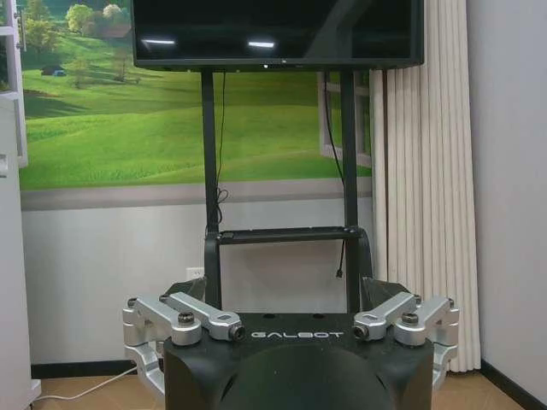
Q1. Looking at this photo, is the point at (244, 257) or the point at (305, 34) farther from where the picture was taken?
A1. point at (244, 257)

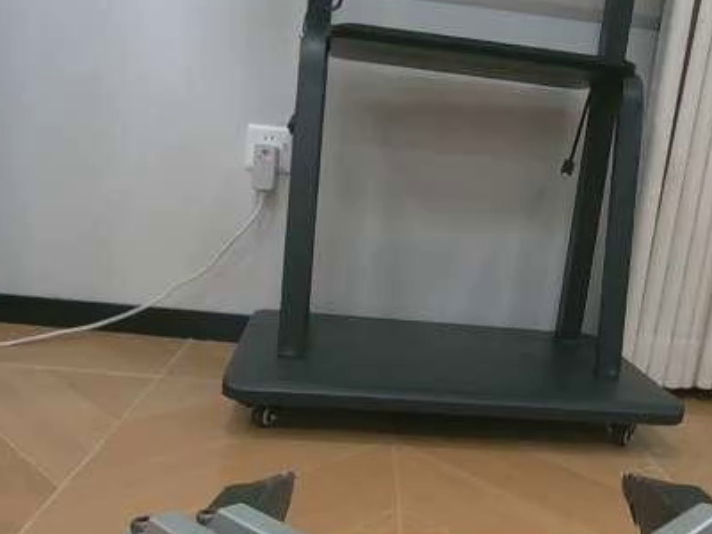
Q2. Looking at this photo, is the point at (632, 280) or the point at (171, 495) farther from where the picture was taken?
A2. point at (632, 280)

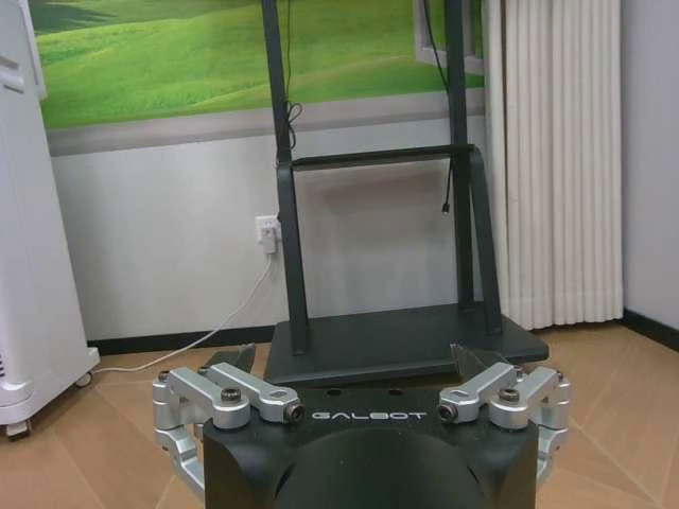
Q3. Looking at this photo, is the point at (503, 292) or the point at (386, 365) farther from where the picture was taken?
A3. point at (503, 292)

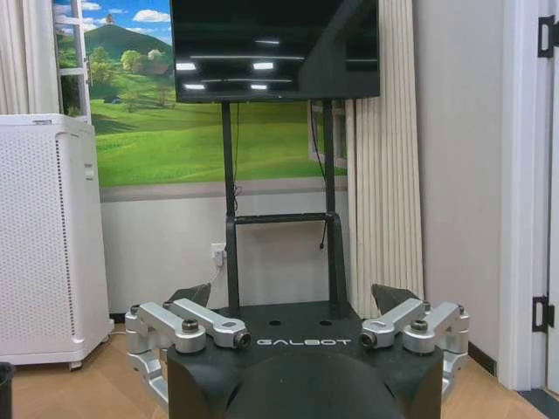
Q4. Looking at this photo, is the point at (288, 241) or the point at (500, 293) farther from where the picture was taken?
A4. point at (288, 241)

